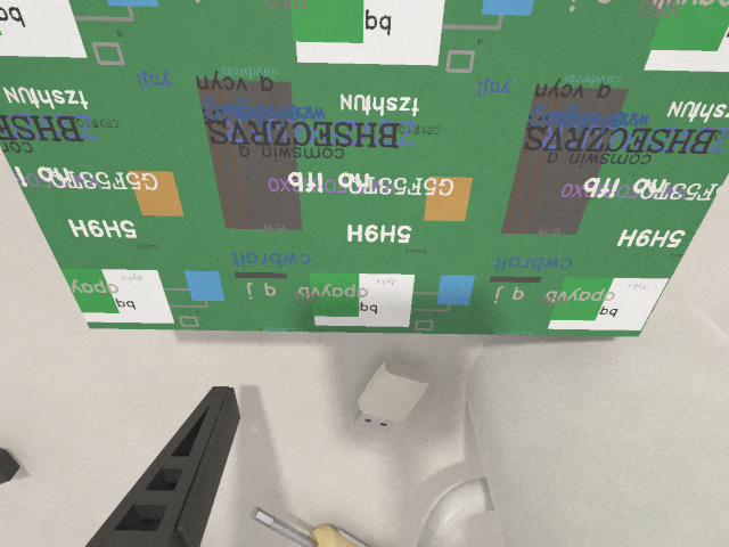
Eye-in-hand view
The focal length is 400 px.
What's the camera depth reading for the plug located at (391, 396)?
As far as I can tell, the plug located at (391, 396) is 13.6 cm from the camera.
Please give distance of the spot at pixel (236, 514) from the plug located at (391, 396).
The plug located at (391, 396) lies at a distance from the spot at pixel (236, 514) of about 12.3 cm.
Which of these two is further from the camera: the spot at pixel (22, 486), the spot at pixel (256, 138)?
Comparing the spot at pixel (22, 486) with the spot at pixel (256, 138), the object at greater depth is the spot at pixel (22, 486).
